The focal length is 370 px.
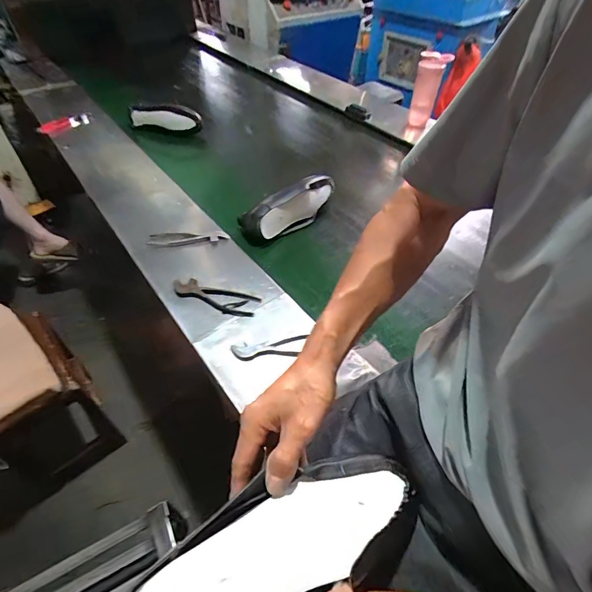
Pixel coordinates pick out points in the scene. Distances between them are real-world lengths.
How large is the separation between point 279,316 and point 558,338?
55.9 centimetres

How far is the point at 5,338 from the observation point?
1.04m

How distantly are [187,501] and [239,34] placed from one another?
2568 millimetres

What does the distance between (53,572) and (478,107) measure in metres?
1.19

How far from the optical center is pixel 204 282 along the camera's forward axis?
2.681ft

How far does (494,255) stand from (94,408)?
129.0 centimetres

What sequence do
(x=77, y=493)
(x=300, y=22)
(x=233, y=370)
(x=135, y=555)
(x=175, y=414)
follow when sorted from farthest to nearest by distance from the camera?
1. (x=300, y=22)
2. (x=175, y=414)
3. (x=77, y=493)
4. (x=135, y=555)
5. (x=233, y=370)

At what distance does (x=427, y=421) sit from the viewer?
0.38m

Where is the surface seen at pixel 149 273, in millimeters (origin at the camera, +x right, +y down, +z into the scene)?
(-327, -51, 830)

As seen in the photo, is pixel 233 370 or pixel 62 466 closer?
pixel 233 370

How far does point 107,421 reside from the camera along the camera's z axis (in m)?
1.23

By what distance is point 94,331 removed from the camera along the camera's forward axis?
148.2cm

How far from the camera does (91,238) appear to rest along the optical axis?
64.10 inches

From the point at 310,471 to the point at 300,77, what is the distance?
2.49m

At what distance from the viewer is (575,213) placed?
222 mm

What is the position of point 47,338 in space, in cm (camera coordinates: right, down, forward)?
(-74.6, 12.7, 112.0)

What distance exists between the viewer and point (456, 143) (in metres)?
0.32

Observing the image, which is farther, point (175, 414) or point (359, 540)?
point (175, 414)

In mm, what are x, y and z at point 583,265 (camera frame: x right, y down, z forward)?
(168, -18, 218)

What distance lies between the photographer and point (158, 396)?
1.34 meters

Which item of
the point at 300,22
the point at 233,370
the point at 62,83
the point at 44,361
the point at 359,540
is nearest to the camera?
the point at 359,540

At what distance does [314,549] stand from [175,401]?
115.8 centimetres

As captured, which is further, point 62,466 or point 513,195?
point 62,466
